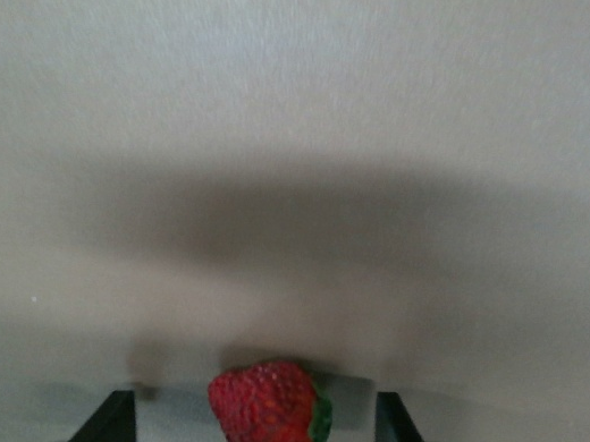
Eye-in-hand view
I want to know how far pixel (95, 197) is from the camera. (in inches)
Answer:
It's 5.1in away.
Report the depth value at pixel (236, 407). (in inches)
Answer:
Estimated at 5.1in.
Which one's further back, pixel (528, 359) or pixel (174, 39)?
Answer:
Looks like pixel (528, 359).
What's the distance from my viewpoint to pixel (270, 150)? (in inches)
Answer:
It's 5.0in away.
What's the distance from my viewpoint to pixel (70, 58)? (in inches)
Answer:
I'd say 4.7in.
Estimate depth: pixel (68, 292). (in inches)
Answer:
Somewhere near 5.4in.
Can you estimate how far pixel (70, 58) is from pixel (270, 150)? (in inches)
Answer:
Around 2.4in.
